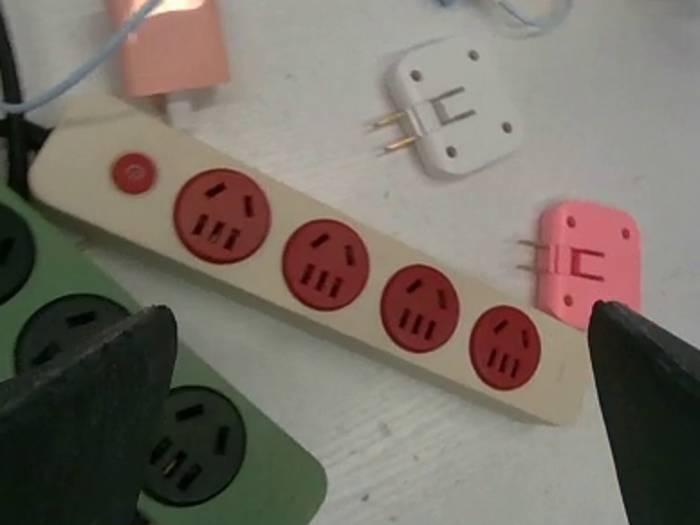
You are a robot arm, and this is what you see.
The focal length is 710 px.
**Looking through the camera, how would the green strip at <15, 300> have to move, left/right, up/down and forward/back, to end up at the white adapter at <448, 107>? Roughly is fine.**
14 centimeters to the right; 7 centimeters up; 12 centimeters forward

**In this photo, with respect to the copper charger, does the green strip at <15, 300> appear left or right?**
left

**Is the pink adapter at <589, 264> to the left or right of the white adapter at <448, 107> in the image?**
right

